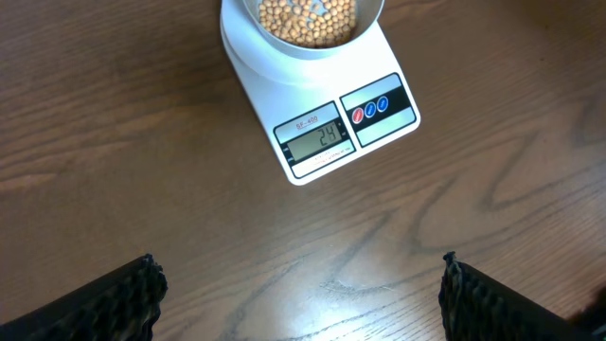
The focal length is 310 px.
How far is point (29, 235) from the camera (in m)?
0.284
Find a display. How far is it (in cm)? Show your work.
Location: (323, 137)
Opposite edges: (291, 152), (337, 130)
Size in pixels = √((337 − 291)² + (152 − 130)²) = 51 px
Real size ≈ 5.1 cm
Depth = focal length × real size / size in pixels = 310 × 5.1 / 51 = 31.0 cm
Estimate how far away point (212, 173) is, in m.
0.307
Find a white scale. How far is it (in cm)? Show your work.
Location: (333, 102)
Opposite edges: (250, 99), (382, 35)
Size in pixels = √((382 − 250)² + (99 − 35)²) = 147 px
Real size ≈ 14.9 cm
Depth = focal length × real size / size in pixels = 310 × 14.9 / 147 = 31.4 cm
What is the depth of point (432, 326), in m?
0.321
